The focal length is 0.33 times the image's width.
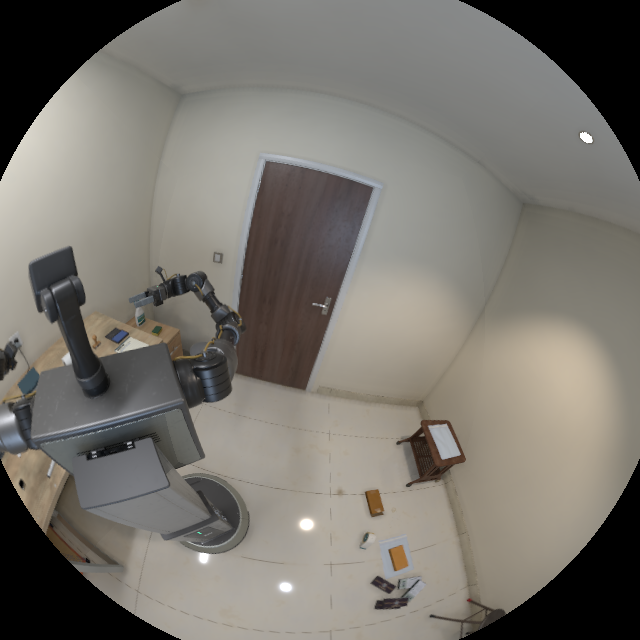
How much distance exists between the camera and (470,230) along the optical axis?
1331 millimetres

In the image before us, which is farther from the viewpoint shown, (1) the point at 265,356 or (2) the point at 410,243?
(1) the point at 265,356

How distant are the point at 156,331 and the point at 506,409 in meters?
2.900

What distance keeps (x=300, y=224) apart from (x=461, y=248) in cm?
132.7

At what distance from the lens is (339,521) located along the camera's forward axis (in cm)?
102.6

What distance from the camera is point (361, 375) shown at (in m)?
2.052

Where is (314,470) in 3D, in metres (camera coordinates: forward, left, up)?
(1.391, 0.044, -1.211)

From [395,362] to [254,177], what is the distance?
202.9cm

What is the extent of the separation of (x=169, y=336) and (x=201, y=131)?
1.677m

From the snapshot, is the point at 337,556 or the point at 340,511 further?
the point at 340,511

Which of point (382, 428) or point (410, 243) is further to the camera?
point (382, 428)

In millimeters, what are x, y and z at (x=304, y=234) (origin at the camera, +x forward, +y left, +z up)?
(1423, 111, 614)

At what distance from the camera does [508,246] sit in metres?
1.348

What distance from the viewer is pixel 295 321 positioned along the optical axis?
1764mm

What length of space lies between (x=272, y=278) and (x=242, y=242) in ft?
1.207

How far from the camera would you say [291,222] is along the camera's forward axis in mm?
1380

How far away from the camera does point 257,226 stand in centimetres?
138.9

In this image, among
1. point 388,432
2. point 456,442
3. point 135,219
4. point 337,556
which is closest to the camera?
point 337,556

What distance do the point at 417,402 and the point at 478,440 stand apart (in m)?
1.033

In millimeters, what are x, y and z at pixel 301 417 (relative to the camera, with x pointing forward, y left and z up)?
(1841, 175, -924)

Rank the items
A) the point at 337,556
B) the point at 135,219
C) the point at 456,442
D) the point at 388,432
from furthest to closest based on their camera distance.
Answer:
the point at 388,432 → the point at 456,442 → the point at 135,219 → the point at 337,556

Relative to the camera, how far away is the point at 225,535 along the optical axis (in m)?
0.624

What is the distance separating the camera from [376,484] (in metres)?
1.356
